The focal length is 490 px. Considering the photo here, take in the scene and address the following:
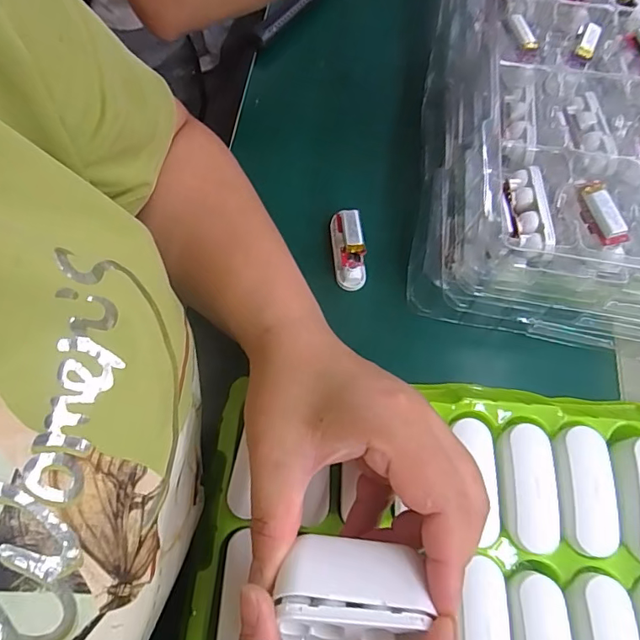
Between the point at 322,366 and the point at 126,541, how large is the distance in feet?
0.359

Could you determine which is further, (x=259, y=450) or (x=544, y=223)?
(x=544, y=223)

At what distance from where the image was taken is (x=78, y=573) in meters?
0.185

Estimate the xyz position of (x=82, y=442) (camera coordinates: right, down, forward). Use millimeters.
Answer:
(-97, 49, 195)

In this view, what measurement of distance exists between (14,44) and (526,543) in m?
0.326

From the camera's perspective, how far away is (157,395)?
22.2 cm

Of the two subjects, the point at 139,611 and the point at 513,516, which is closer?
the point at 139,611

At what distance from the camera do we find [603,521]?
0.274 meters

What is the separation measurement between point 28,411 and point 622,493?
304 millimetres

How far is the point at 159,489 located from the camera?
220 mm

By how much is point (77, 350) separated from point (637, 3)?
439 millimetres

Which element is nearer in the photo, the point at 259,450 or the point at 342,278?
the point at 259,450

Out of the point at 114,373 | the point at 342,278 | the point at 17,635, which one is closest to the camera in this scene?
the point at 17,635

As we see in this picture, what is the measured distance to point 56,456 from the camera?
0.189 meters

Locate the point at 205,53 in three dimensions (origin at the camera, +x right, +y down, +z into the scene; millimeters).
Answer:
(-142, -327, 566)

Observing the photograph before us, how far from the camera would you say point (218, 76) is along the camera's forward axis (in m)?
0.591

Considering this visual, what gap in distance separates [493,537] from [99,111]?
29.7 cm

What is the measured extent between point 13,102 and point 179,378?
5.38 inches

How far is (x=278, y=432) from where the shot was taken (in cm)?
22.0

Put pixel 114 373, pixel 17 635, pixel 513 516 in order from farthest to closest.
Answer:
pixel 513 516 > pixel 114 373 > pixel 17 635

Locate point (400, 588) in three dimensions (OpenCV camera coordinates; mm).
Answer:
(31, 106, 204)

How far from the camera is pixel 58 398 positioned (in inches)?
7.45

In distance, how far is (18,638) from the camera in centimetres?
16.4
